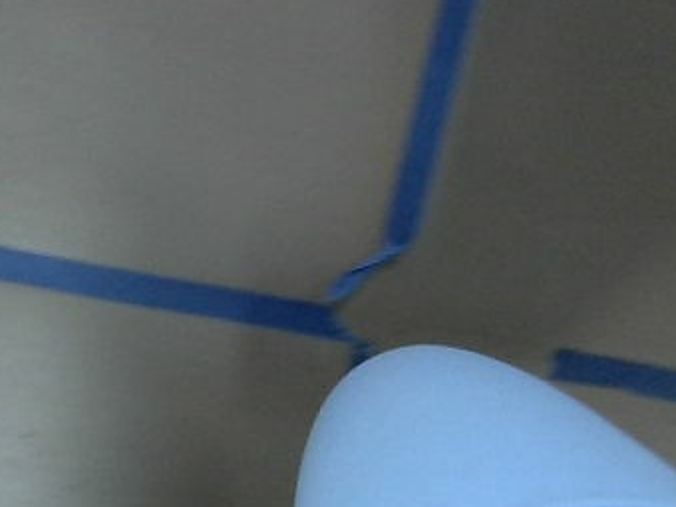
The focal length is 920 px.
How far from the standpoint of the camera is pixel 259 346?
0.893 ft

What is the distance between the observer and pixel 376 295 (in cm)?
27.4

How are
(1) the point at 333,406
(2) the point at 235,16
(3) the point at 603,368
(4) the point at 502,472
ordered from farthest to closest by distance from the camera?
(3) the point at 603,368, (2) the point at 235,16, (1) the point at 333,406, (4) the point at 502,472

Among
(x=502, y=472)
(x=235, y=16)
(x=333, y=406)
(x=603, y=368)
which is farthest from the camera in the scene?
(x=603, y=368)

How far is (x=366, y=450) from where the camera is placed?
0.547 feet

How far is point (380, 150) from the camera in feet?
0.88

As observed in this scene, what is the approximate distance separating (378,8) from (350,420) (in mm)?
126

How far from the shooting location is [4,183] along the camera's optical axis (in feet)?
0.83

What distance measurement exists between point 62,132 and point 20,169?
16mm

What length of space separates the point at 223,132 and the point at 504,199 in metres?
0.08

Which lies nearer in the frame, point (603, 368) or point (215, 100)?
point (215, 100)

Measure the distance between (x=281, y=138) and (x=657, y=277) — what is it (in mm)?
119

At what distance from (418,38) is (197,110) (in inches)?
2.53

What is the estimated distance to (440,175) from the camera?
0.27 metres

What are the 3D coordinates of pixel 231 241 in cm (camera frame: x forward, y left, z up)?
(26.6, 3.1, 0.3)

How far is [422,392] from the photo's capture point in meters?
0.18

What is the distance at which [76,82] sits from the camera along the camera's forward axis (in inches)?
9.95

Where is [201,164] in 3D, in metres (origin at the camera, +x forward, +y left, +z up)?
(0.261, 0.039, 0.025)

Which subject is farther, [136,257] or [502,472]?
[136,257]

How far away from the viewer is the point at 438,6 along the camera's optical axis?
26.2 centimetres

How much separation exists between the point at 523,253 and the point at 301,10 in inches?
3.73

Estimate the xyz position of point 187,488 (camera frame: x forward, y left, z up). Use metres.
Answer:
(0.277, 0.046, -0.072)

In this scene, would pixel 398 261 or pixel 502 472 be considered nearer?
pixel 502 472
